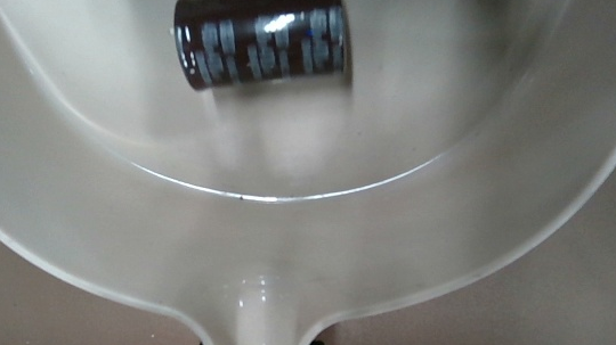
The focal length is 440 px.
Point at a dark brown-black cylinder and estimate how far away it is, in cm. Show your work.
Location: (264, 33)
Edges: (176, 45), (347, 25)
Apparent span = √((347 − 176)² + (45 − 25)²) = 172 px
True span ≈ 5.4 cm
Distance = focal length × true span ÷ apparent span = 440 × 5.4 ÷ 172 = 13.8 cm
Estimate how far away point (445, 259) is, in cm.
12.6
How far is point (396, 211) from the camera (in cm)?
15.6
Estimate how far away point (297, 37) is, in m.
0.138
